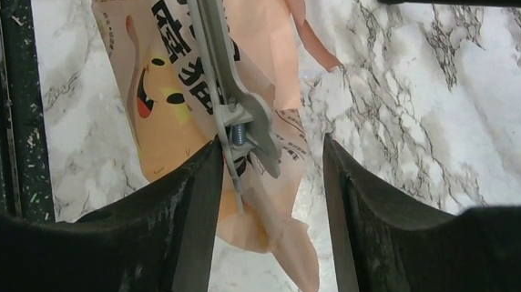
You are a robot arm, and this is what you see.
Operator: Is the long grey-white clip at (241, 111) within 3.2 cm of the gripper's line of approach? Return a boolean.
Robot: True
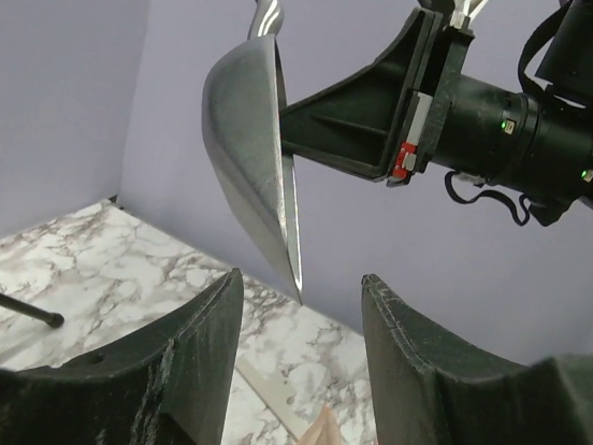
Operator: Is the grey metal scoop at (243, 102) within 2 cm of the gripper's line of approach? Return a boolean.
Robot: False
